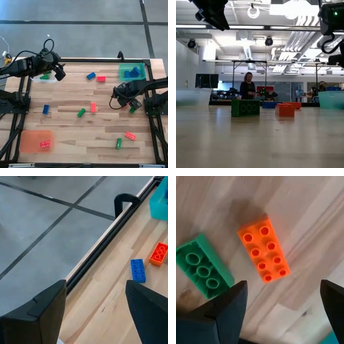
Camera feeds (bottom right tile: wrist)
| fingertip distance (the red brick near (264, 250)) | 4.6 cm. |
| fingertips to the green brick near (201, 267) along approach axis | 4.3 cm. |
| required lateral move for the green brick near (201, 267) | Left. |
